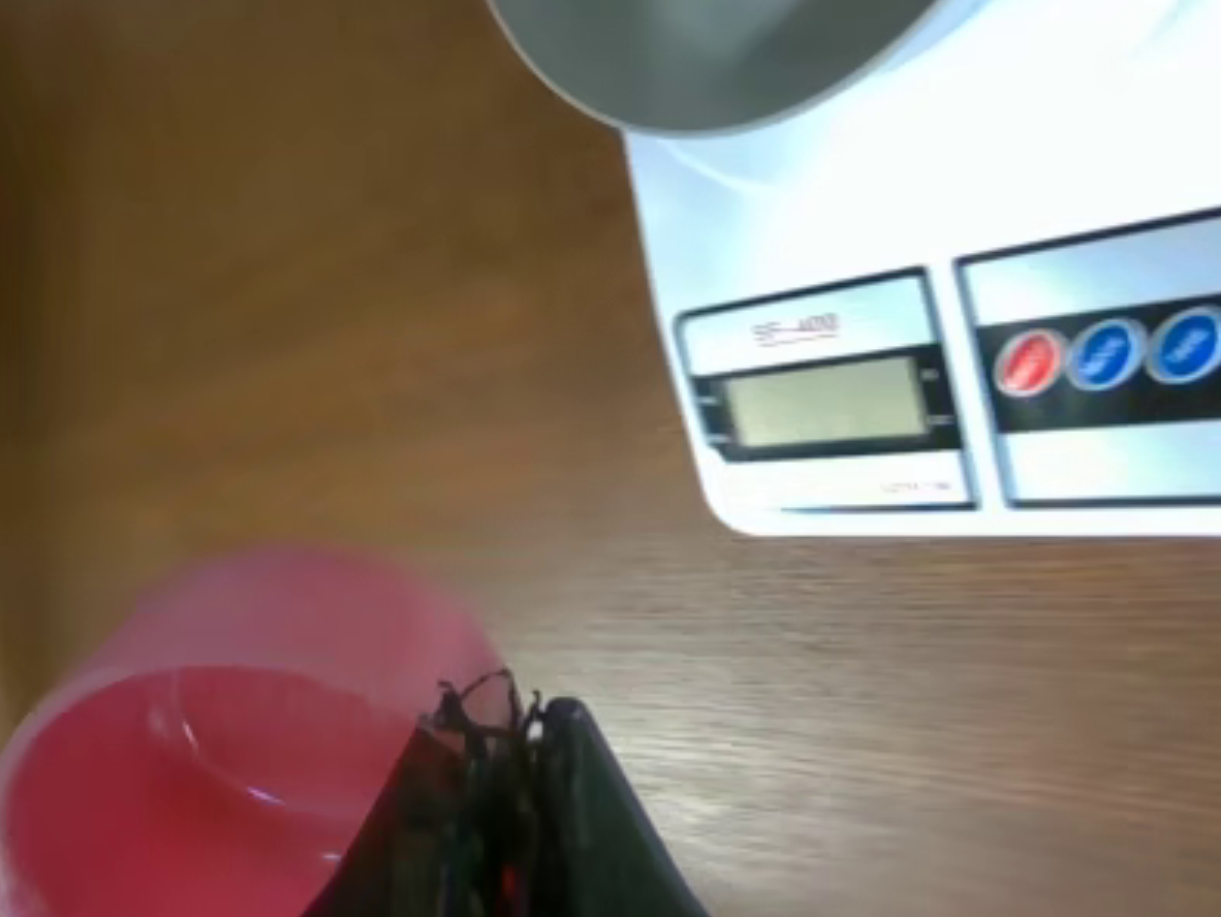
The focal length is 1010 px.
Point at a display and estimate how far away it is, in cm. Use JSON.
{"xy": [838, 404], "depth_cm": 23.9}
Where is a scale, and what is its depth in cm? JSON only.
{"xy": [1052, 280], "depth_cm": 20.0}
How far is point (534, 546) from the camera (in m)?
0.349
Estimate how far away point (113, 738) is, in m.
0.127
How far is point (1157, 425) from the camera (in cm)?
19.4
